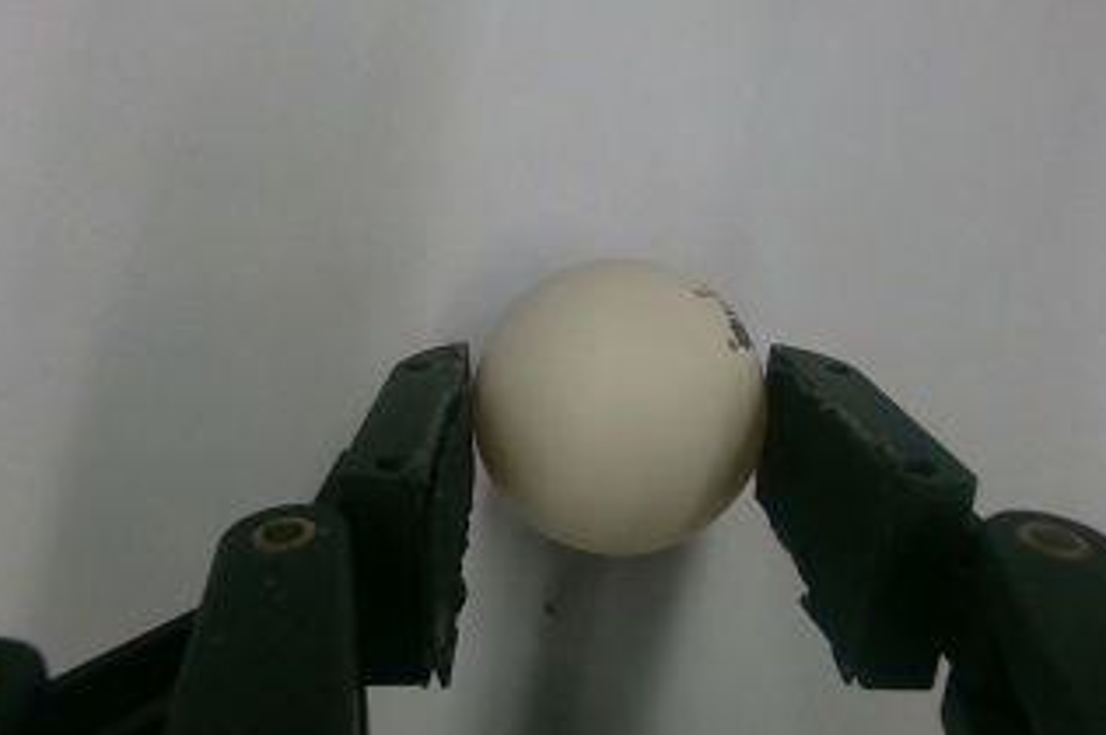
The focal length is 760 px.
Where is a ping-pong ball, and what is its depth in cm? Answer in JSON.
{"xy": [617, 376], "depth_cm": 8.1}
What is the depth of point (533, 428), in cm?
8.3
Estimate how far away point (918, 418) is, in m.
0.133
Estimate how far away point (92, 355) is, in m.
0.135
